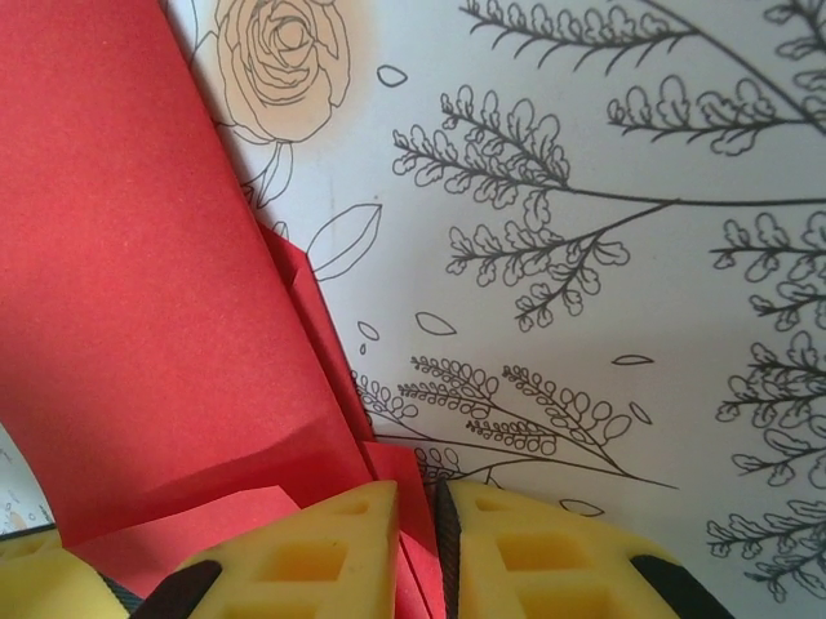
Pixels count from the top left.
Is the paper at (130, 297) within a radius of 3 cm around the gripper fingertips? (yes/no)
no

